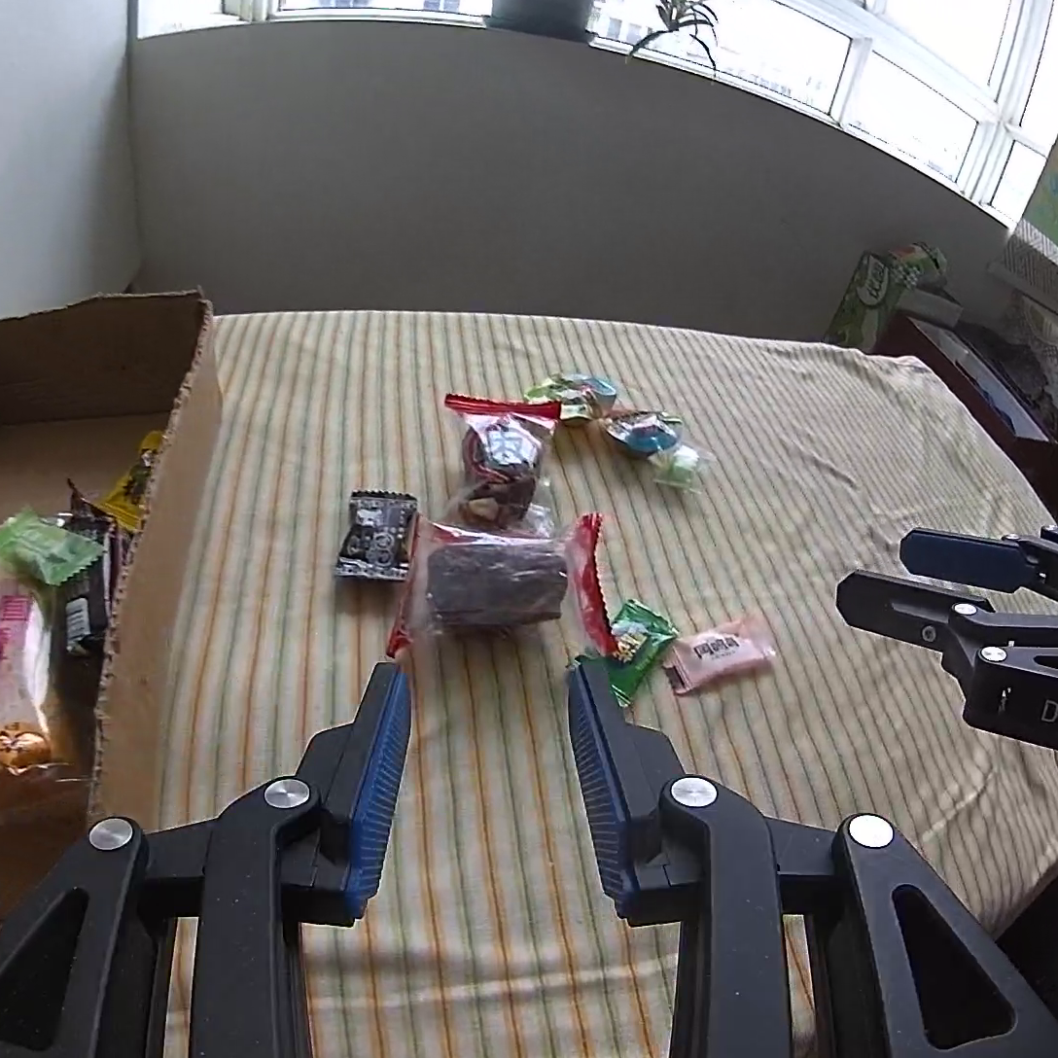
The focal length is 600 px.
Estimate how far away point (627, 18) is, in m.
1.056
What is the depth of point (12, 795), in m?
0.110
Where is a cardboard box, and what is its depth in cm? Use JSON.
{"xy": [12, 407], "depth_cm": 24.0}
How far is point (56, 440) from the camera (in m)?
0.242
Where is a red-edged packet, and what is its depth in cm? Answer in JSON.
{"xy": [471, 579], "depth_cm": 19.5}
